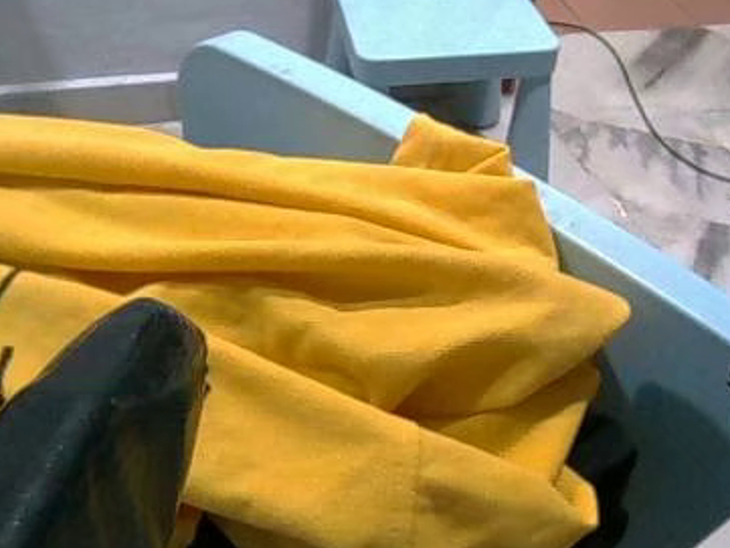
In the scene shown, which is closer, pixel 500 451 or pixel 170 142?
pixel 500 451

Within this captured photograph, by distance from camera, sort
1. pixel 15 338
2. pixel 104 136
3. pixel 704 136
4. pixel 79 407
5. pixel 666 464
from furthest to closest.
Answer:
pixel 704 136, pixel 666 464, pixel 104 136, pixel 15 338, pixel 79 407

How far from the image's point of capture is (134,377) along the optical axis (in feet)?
0.265

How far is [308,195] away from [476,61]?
0.854 meters

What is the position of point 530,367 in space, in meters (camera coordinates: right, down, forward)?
(0.052, 0.030, 0.257)

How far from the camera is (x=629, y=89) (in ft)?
5.002

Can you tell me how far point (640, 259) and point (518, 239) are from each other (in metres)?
0.053

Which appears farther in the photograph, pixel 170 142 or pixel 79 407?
pixel 170 142

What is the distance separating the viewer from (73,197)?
282 millimetres

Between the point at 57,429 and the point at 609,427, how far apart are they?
0.250 metres

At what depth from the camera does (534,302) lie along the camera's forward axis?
26.3cm

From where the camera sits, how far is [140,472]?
0.079m

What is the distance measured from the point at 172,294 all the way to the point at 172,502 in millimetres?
175

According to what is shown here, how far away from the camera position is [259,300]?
26.5cm

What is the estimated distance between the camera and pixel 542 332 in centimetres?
25.8

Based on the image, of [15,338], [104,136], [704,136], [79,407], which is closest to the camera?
[79,407]

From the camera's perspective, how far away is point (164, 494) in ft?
0.287

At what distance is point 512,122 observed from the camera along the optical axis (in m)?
1.178

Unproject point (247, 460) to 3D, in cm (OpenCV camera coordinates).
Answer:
(-3.3, 5.3, 23.1)

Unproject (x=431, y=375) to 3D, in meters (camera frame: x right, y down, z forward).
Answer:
(0.021, 0.032, 0.254)

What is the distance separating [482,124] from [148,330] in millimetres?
1360

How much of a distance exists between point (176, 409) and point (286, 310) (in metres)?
0.174

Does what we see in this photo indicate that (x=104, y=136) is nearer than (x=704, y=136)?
Yes
